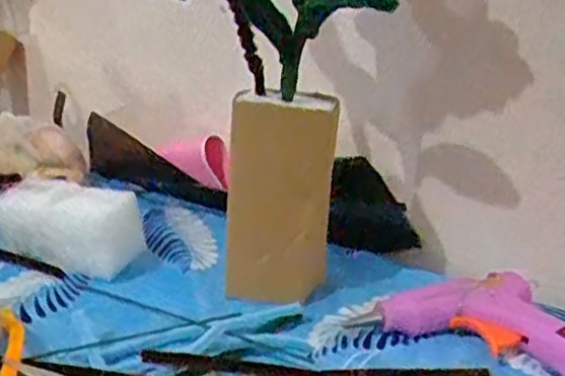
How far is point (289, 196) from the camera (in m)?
0.451
